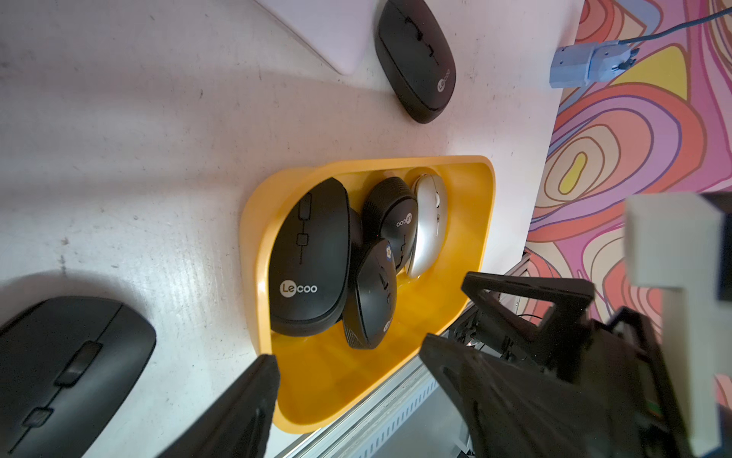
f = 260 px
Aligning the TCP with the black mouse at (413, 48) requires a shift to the right.
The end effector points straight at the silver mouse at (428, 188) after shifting 2.5 in right and 0.1 in up.
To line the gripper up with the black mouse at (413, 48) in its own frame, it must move 4.4 in up.
